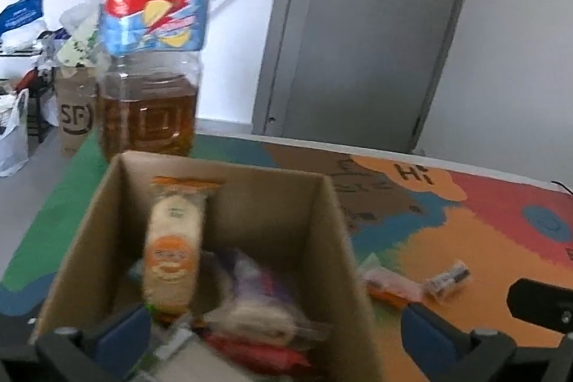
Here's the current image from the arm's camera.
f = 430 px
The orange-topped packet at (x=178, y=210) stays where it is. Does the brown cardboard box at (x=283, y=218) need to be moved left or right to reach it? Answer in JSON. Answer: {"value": "left"}
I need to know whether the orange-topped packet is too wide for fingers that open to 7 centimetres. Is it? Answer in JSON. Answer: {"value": false}
